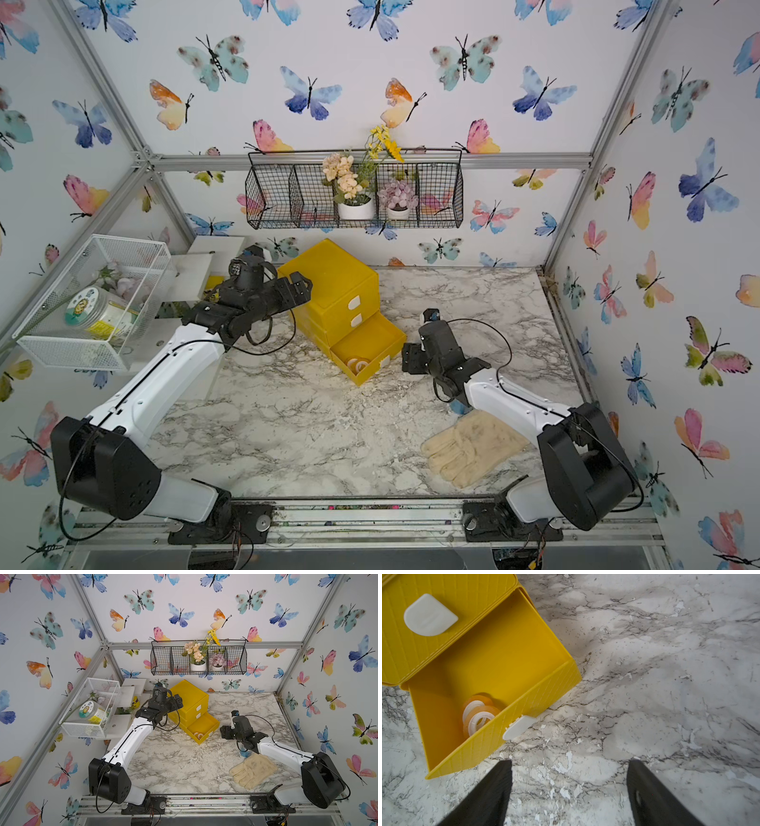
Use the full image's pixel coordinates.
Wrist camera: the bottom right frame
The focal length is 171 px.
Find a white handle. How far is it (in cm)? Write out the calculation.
Location: (430, 615)
Edges: (416, 633), (441, 603)
Size in pixels = √((441 - 416)² + (633 - 603)²) = 39 px
Actual size ≈ 3.8 cm
Distance from the camera = focal length · actual size / size in pixels = 171 · 3.8 / 39 = 16.7 cm
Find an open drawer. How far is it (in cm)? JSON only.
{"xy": [530, 694], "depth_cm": 17.0}
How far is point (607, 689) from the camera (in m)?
0.21
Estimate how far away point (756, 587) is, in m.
0.21
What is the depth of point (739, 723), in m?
0.17
